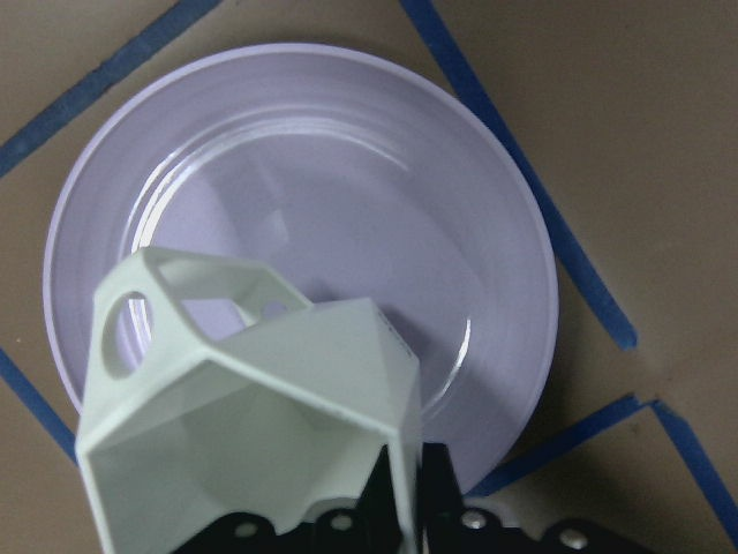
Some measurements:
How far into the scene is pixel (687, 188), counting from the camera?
About 21.5 cm
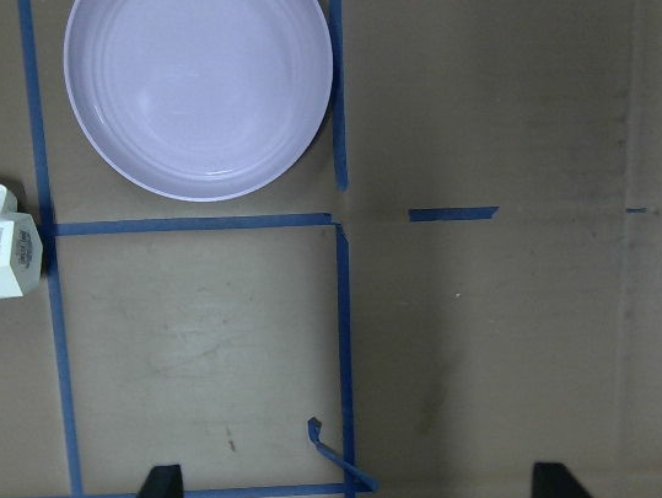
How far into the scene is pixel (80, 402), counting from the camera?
About 48.3 cm
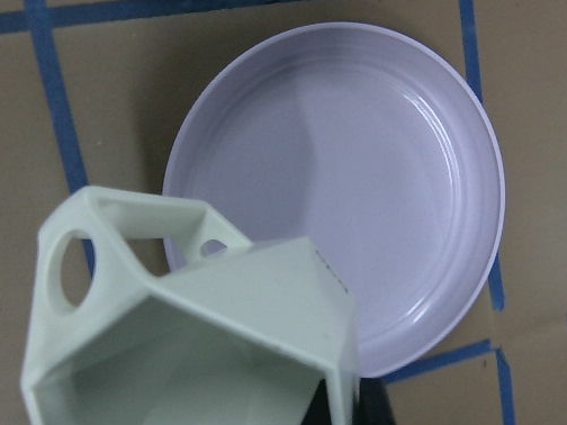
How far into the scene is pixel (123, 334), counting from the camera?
About 16.7 cm
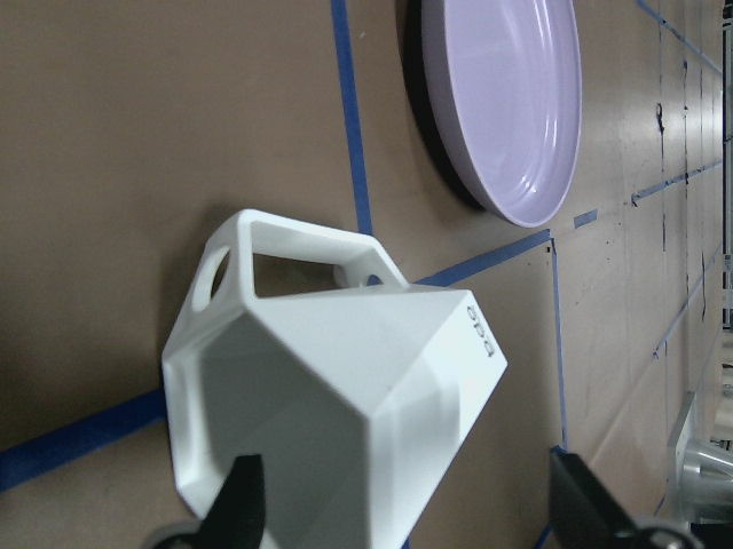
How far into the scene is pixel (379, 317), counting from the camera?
About 15.9 cm
